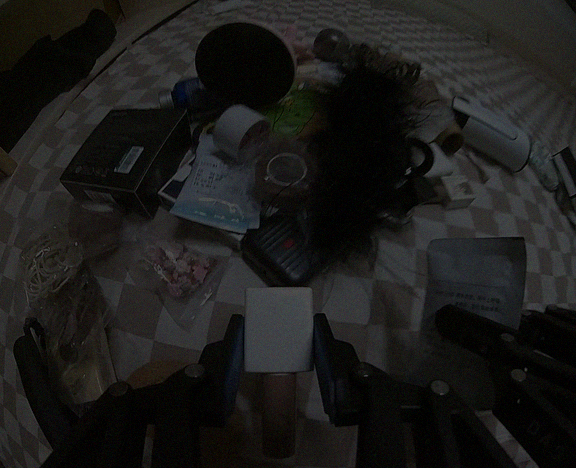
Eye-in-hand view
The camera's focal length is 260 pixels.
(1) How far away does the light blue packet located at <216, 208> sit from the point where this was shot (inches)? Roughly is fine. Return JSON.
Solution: {"estimate_in": 8}
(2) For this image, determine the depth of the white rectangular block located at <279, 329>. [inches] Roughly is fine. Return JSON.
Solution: {"estimate_in": 4}
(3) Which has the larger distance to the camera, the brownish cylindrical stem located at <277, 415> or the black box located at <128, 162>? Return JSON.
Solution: {"estimate": "black box"}
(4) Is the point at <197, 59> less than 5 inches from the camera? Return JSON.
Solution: {"estimate": false}
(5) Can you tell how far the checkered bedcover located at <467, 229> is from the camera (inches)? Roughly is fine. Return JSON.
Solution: {"estimate_in": 9}
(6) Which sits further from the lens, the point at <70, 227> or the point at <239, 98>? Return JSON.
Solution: {"estimate": "point at <239, 98>"}
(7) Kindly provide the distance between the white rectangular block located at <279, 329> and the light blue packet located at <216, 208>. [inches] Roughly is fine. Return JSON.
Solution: {"estimate_in": 5}
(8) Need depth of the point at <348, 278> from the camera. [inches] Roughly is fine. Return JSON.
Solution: {"estimate_in": 8}
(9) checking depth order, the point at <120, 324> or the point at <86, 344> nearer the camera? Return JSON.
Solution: {"estimate": "point at <86, 344>"}
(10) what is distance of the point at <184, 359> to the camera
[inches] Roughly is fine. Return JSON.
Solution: {"estimate_in": 6}
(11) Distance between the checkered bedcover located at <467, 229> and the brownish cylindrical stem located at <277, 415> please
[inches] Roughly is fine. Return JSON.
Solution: {"estimate_in": 10}
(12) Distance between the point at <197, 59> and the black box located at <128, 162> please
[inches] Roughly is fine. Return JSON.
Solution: {"estimate_in": 5}
